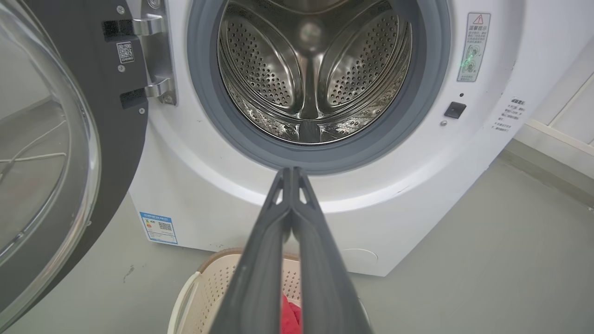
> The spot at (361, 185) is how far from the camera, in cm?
42.5 cm
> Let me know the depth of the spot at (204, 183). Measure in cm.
41.7 cm
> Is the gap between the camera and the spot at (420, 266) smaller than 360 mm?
no
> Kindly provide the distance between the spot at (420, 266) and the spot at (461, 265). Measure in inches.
5.9 in
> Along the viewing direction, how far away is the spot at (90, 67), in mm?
218 mm
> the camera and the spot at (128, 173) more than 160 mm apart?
yes
